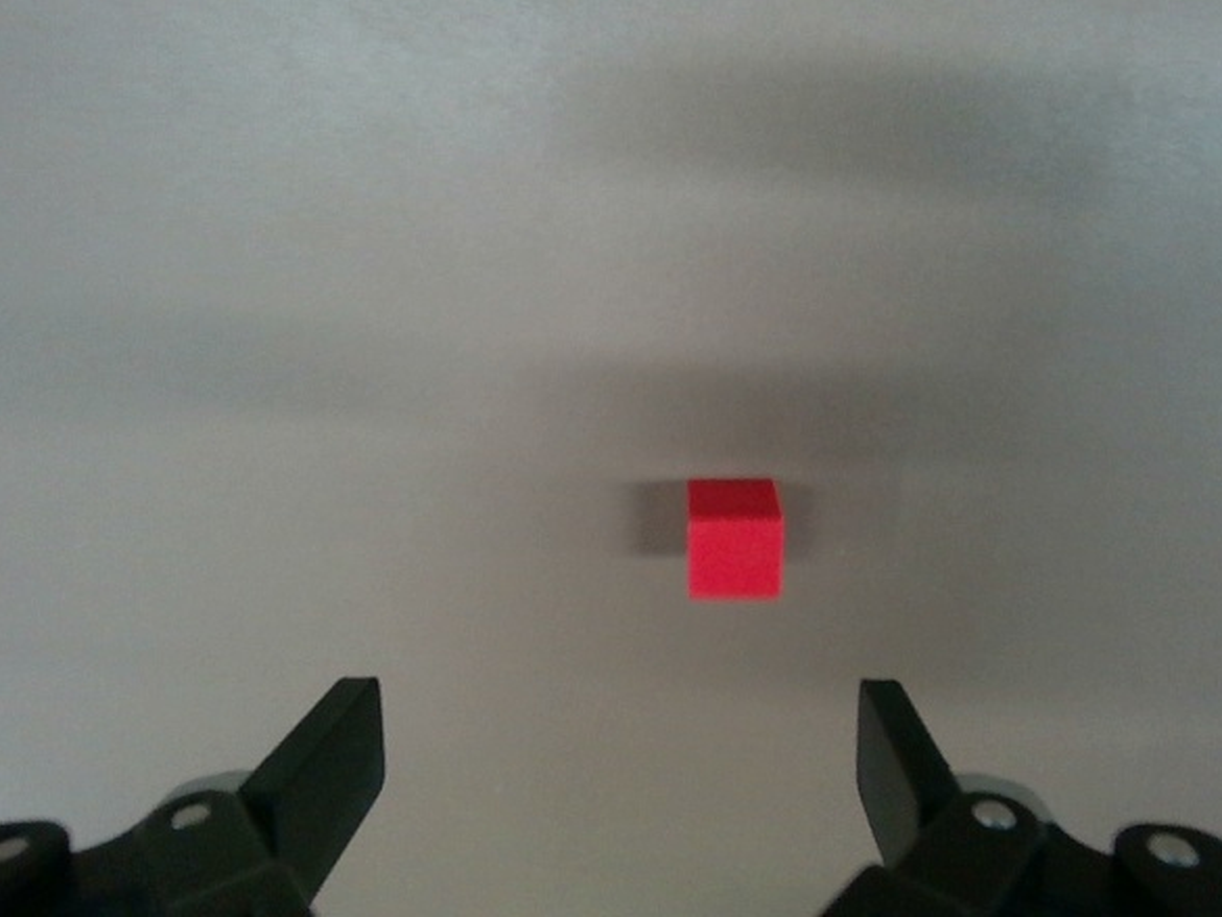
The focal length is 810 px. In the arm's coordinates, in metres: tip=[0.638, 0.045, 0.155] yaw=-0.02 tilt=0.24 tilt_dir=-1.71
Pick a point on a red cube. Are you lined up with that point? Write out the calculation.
Red cube: pixel (734, 510)
Where the gripper would land: (656, 459)
Offset right in the picture ≈ 0.028 m
Offset up in the picture ≈ -0.009 m
Picture right, in the arm's axes = (cos(yaw), sin(yaw)) = (cos(-0.02), sin(-0.02)) = (1.000, -0.020)
Picture up, in the arm's axes = (-sin(yaw), cos(yaw)) = (0.020, 1.000)
Move = offset right × picture right + offset up × picture up = 0.028 × (1.000, -0.020) + (-0.009) × (0.020, 1.000) = (0.028, -0.010) m
Target = tip + move = (0.638, 0.045) + (0.028, -0.010) = (0.666, 0.035) m
Length of the move = √(0.028² + (-0.010)²) = 0.030 m
Lined up (within 0.02 m)? 0.030 ≥ 0.02, so no
